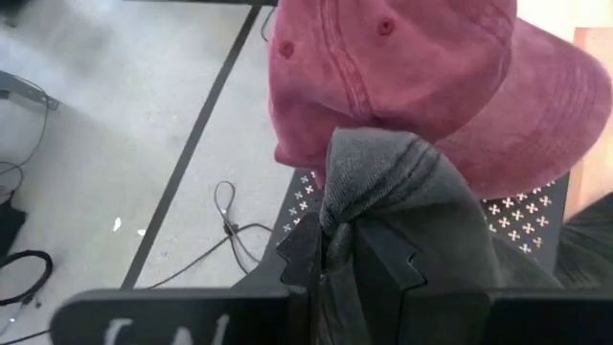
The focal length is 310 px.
[request] Any idea how far the surface at (321, 149) is from the surface at (173, 163)?
[reply] 157.1 cm
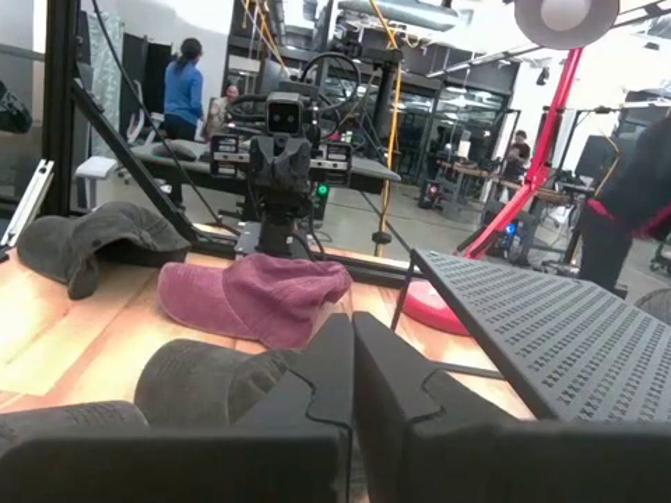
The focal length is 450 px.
[request] Any idea how far the surface at (564, 21) is from the surface at (245, 288)?
[reply] 52.5 cm
